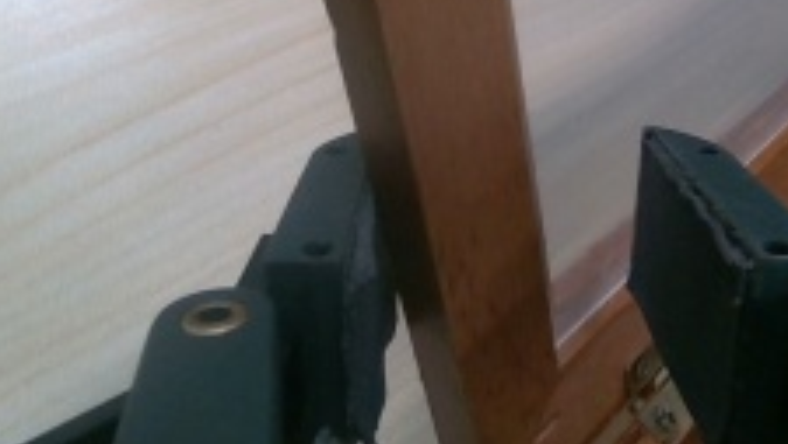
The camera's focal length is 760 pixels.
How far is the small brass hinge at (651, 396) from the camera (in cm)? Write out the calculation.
Actual size: about 1.1 cm
Edge pixels: (634, 365), (676, 442)
Size in the image = sqrt((676 - 634)^2 + (442 - 365)^2) = 88 px
Depth = focal length * actual size / size in the image = 760 * 1.1 / 88 = 9.5 cm
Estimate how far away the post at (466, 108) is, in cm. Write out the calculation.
Actual size: about 1.8 cm
Edge pixels: (363, 133), (523, 95)
Size in the image = sqrt((523 - 363)^2 + (133 - 95)^2) = 164 px
Depth = focal length * actual size / size in the image = 760 * 1.8 / 164 = 8.3 cm
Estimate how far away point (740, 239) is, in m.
0.073
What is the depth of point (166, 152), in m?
0.189
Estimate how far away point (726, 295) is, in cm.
7.3
